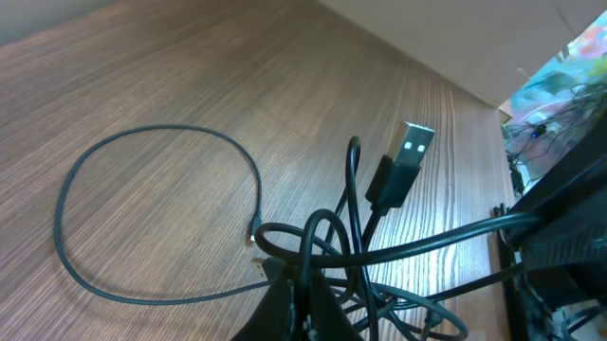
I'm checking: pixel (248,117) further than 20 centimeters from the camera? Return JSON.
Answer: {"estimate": true}
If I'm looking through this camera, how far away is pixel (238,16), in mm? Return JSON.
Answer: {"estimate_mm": 603}
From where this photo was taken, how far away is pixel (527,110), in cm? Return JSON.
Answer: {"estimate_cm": 231.8}
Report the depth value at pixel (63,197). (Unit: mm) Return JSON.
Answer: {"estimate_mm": 293}
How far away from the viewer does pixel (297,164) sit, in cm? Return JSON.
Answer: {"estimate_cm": 43.3}
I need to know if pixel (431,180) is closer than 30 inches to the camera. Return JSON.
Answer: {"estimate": true}
